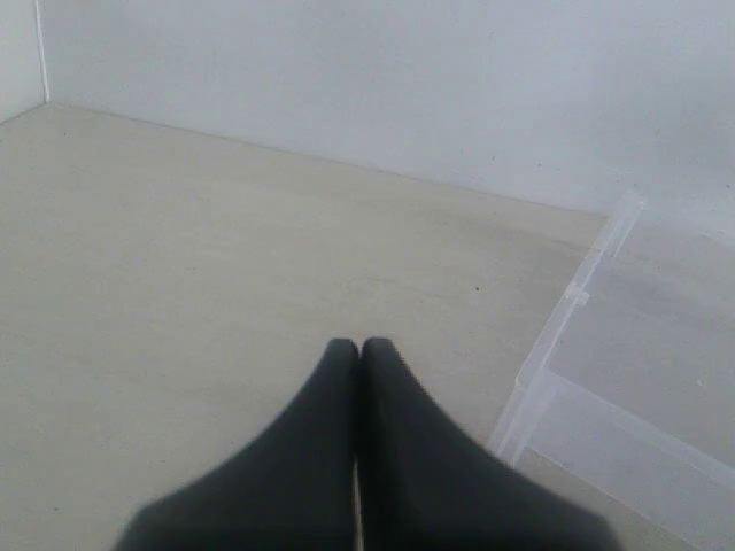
The image puts the spot at (441, 110) at a depth of 51 cm.
The distance separating the spot at (441, 110) and the spot at (614, 465) is roughly 33 cm.
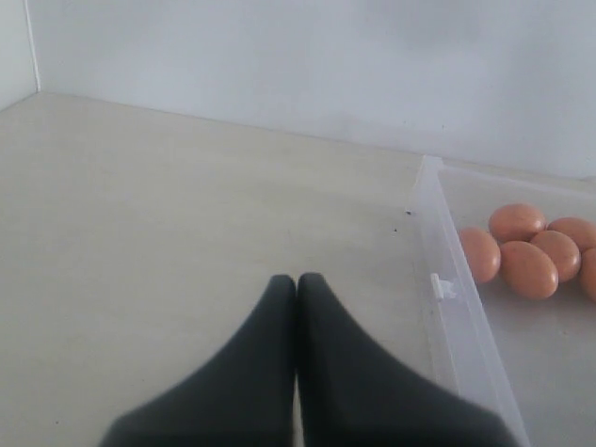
The image puts the spot at (131, 274) at a depth of 25 cm.
The distance separating the spot at (27, 78) and the spot at (63, 70) is roughly 3 cm.
